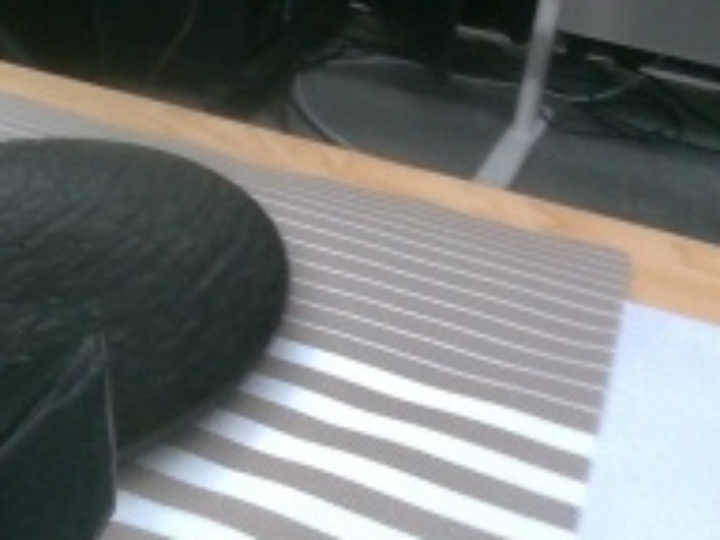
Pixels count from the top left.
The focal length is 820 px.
Question: Find the distance between the surface at 714,151 and the camera. Reply in plain English.
Answer: 1793 millimetres, roughly.

Question: If you measured straight from the surface at 369,268 to the surface at 515,200 with a ruler, what would you get? Reply in plain English.
Answer: About 131 millimetres.

Question: distance from camera to the surface at 654,39? Reply in plain English.
Answer: 1587 millimetres, roughly.

Question: Is it the surface at 515,200 or the surface at 369,268 that's closer to the camera? Reply in plain English.
Answer: Going with the surface at 369,268.

Question: Estimate the distance from the camera to the surface at 676,73. Reply in plain English.
Answer: Roughly 2024 millimetres from the viewpoint.

Question: Need to know the nearer one: the surface at 388,271 or the surface at 466,384. Reply in plain English.
Answer: The surface at 466,384 is in front.

Question: Could you tell me how far apart the surface at 654,39 and the surface at 466,384 really are? Reply in plain English.
Answer: About 1455 millimetres, straight-line.

